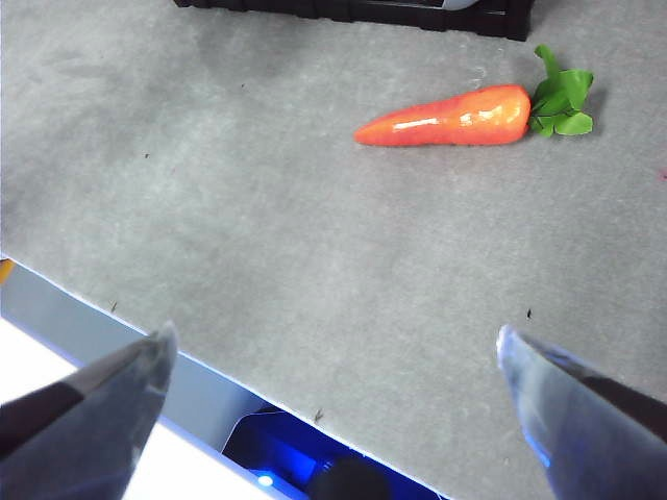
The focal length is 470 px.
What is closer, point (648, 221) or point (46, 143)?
point (648, 221)

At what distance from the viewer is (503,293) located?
329 mm

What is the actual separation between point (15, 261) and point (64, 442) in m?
0.500

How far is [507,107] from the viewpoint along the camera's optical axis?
1.113ft

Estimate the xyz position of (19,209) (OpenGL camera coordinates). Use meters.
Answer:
(-0.351, 0.042, -0.513)

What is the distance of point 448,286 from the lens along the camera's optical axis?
1.124 ft

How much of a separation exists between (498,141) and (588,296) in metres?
0.128

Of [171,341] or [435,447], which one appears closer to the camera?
[171,341]

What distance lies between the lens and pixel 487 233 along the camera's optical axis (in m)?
0.347

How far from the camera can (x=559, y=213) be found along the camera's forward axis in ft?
1.106

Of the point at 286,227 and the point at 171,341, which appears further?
the point at 286,227

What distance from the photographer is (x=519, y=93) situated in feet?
1.111

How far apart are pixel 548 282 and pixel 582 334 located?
0.129 ft

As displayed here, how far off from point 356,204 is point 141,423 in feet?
0.972

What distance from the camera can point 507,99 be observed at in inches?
13.36

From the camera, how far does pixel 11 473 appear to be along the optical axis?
7.2 cm

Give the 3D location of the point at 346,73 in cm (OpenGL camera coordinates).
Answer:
(0.4, 16.5, -44.2)
